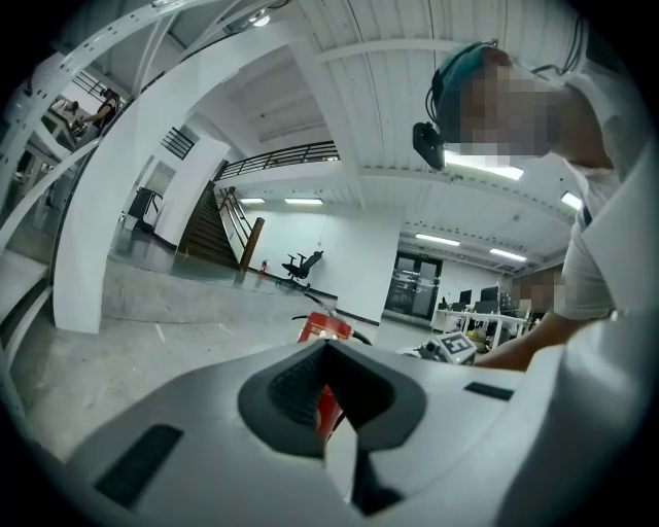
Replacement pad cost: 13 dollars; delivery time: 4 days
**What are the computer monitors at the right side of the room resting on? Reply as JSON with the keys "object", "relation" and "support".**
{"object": "computer monitors", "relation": "on", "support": "white desk"}

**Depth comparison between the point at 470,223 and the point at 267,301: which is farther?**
The point at 470,223.

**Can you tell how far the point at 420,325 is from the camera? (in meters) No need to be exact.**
4.9 m.

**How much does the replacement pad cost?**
13 dollars

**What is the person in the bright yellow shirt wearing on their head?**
The person's shirt is white, not bright yellow, and they're wearing a teal head covering with a dark device strapped on.

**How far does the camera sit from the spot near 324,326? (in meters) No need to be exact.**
0.3 m.

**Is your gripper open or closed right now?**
Closed, or nearly so

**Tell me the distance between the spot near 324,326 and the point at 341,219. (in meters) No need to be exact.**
4.0 m.

